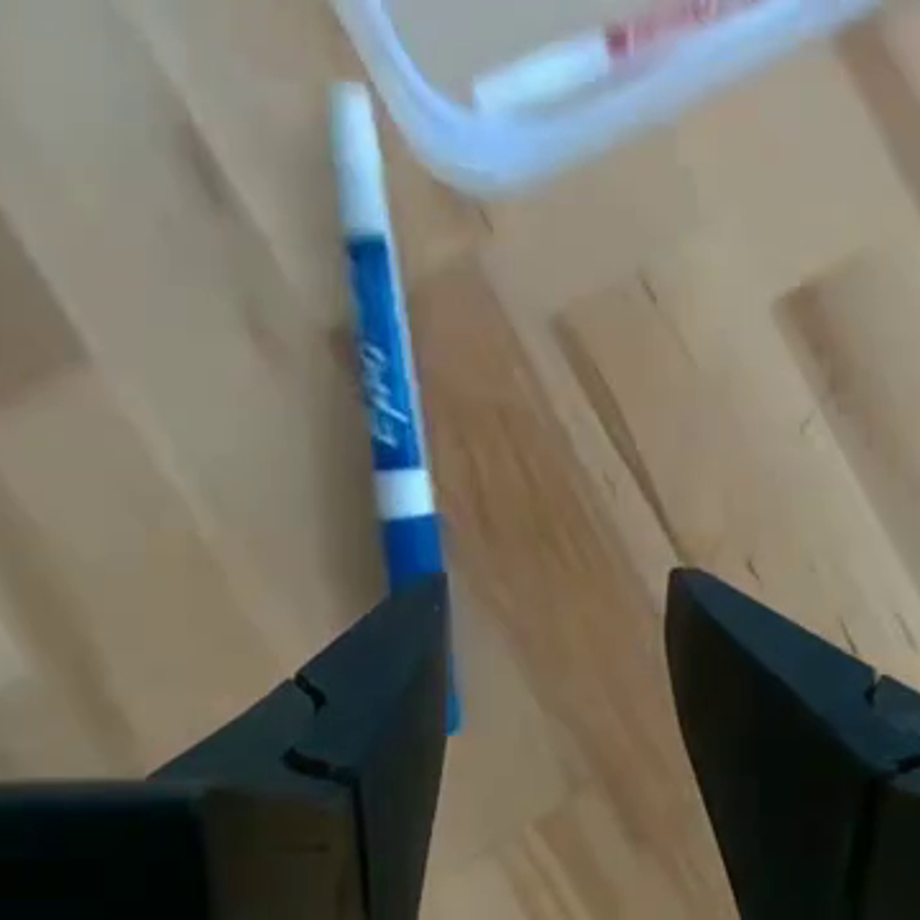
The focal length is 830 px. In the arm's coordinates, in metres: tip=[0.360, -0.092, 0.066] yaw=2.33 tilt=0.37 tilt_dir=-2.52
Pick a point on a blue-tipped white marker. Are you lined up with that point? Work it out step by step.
Blue-tipped white marker: pixel (412, 550)
Where the gripper would land: (521, 543)
Gap right in the image ~ -0.024 m
Gap up in the image ~ -0.001 m
Image right, in the arm's axes = (cos(yaw), sin(yaw)) = (cos(2.33), sin(2.33)) = (-0.688, 0.725)
Image up, in the arm's axes = (-sin(yaw), cos(yaw)) = (-0.725, -0.688)
Move = gap right * image right + gap up * image up = -0.024 * (-0.688, 0.725) + (-0.001) * (-0.725, -0.688) = (0.017, -0.017) m
Target = tip + move = (0.360, -0.092) + (0.017, -0.017) = (0.377, -0.109) m
Distance to move = sqrt(0.017**2 + (-0.017)**2) = 0.024 m
Lined up (within 0.02 m)? 0.024 >= 0.02, so no
